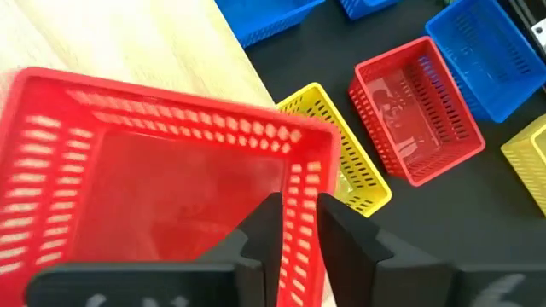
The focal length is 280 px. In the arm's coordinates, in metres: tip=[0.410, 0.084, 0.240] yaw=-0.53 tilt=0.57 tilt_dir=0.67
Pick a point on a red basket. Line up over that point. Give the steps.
Red basket: pixel (162, 188)
Spot straight below the gripper: (241, 204)
Offset right in the picture ≈ -0.064 m
Offset up in the picture ≈ 0.010 m
Picture right, in the arm's axes = (cos(yaw), sin(yaw)) = (cos(-0.53), sin(-0.53)) = (0.863, -0.506)
Picture up, in the arm's axes = (-sin(yaw), cos(yaw)) = (0.506, 0.863)
Move = offset right * picture right + offset up * picture up = -0.064 * (0.863, -0.506) + 0.010 * (0.506, 0.863) = (-0.050, 0.041) m
Goal = tip + move = (0.410, 0.084) + (-0.050, 0.041) = (0.360, 0.125) m
Length of the move = sqrt((-0.050)^2 + 0.041^2) = 0.065 m
Lined up already (within 0.02 m)? 0.065 >= 0.02, so no
